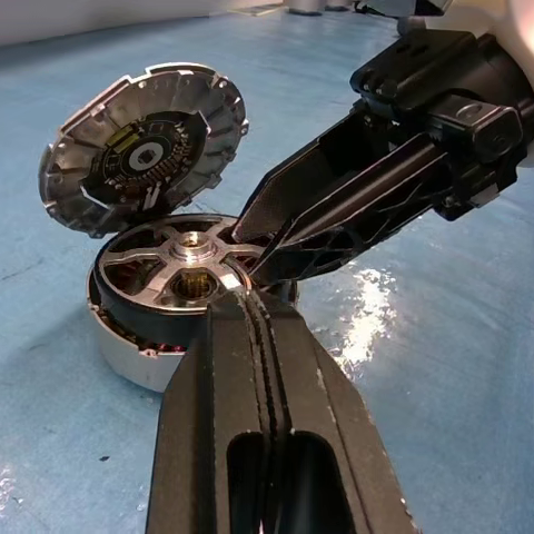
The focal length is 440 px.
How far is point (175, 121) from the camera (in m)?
0.165
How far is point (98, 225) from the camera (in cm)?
19.3
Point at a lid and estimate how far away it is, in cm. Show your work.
Location: (154, 141)
Opposite edges: (47, 211), (235, 88)
Size in the image = √((235 − 47)² + (211 − 88)²) = 225 px
Physical size ≈ 8.7 cm
Distance = focal length × physical size / size in the image = 440 × 8.7 / 225 = 17.0 cm
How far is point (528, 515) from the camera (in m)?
0.154
